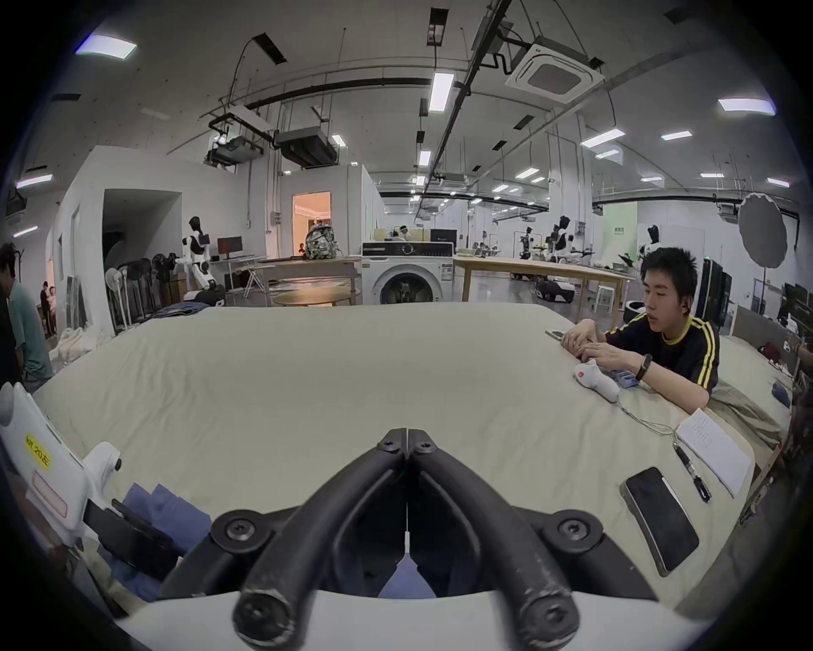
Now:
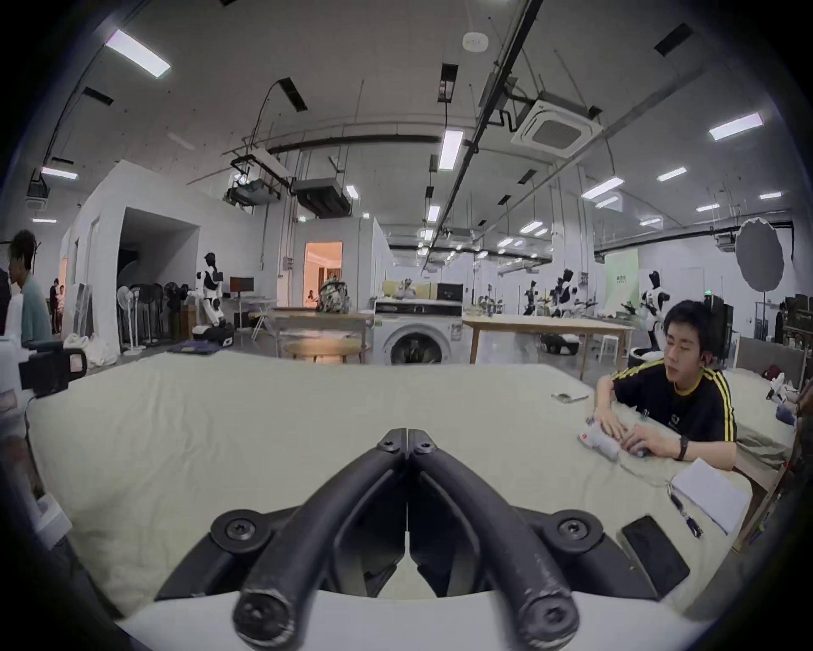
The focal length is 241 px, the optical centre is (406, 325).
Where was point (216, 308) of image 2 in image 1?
[205, 271]
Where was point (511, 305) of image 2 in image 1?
[506, 252]
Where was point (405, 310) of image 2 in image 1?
[393, 250]
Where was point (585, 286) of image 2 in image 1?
[582, 235]
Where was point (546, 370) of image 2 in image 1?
[539, 309]
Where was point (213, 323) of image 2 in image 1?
[204, 287]
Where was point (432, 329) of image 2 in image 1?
[422, 269]
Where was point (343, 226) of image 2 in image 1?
[330, 174]
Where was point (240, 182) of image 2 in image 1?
[220, 142]
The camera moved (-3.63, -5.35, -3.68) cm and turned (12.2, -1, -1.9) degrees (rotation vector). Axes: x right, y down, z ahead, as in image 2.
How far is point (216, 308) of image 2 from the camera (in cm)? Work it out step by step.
Same point in image 1: (205, 271)
Lens distortion: too large to triangulate
Depth by eye ≈ 312.5 cm
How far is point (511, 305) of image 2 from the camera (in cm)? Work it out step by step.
Same point in image 1: (506, 252)
Lens distortion: too large to triangulate
Depth by eye ≈ 703.4 cm
